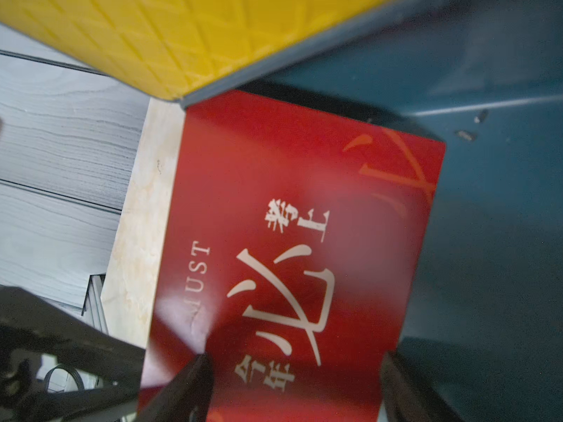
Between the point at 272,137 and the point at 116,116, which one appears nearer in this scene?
the point at 272,137

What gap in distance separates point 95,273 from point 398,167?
0.592 metres

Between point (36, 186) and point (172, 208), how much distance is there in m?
0.473

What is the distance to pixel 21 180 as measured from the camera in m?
0.393

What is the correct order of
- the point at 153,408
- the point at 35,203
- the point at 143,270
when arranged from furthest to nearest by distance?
the point at 35,203 > the point at 143,270 > the point at 153,408

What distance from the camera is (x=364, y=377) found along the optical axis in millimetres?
80

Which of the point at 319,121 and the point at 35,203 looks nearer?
the point at 319,121

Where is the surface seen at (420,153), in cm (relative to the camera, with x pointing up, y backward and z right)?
(1.8, -7.6, 4.6)

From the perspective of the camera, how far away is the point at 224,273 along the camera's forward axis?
0.084 meters

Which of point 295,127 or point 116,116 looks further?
point 116,116

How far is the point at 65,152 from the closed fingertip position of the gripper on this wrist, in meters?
0.492

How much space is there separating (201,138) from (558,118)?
0.107 m

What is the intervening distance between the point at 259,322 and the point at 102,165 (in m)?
0.478

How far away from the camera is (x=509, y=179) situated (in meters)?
0.071

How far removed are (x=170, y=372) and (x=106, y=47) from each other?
0.095 metres

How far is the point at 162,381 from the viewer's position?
87 millimetres

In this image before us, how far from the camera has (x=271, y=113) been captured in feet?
0.266

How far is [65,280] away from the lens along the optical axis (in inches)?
18.47

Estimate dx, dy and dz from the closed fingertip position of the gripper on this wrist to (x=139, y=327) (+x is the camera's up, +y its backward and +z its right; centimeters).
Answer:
(-7.9, -20.5, -17.9)

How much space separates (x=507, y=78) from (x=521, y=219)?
4.0 cm

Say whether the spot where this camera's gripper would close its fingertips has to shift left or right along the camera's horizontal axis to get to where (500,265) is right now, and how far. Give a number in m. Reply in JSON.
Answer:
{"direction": "right", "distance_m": 0.063}

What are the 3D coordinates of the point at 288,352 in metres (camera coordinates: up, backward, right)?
(-0.047, -0.082, 0.003)

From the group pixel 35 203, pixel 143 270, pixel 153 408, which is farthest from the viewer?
pixel 35 203

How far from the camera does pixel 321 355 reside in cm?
8.1

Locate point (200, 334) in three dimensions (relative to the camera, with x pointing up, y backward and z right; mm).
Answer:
(-40, -83, -28)

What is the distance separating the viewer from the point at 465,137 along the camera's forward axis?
0.262ft

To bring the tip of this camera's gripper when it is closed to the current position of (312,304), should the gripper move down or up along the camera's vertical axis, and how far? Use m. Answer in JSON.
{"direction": "up", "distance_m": 0.024}
